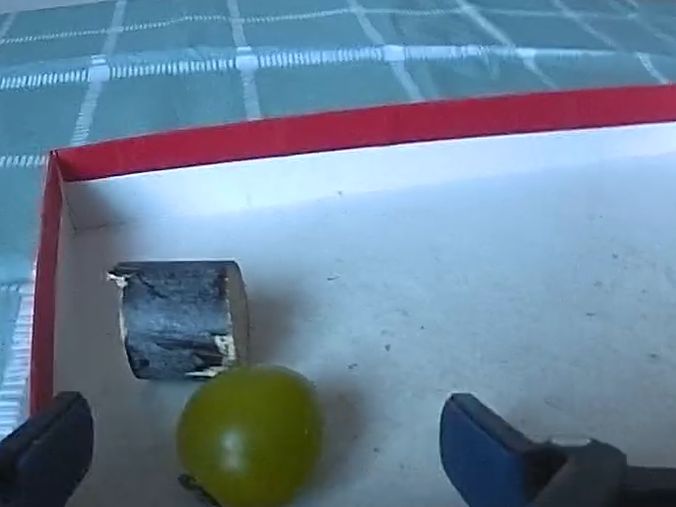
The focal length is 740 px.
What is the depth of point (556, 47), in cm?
47.2
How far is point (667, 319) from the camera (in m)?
0.23
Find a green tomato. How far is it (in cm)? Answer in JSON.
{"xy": [251, 427], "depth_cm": 15.9}
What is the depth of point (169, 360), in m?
0.19
